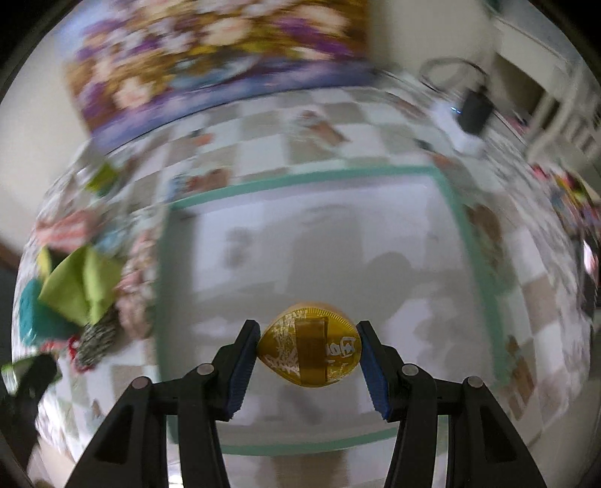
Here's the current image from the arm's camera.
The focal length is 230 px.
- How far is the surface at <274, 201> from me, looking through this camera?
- About 0.236 metres.
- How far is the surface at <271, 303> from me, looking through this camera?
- About 0.198 metres.
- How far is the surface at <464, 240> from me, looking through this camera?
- About 0.199 metres.
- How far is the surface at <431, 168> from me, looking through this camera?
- About 0.218 metres.
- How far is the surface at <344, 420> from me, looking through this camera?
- About 0.160 metres.
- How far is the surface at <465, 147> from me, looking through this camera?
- About 0.262 metres.
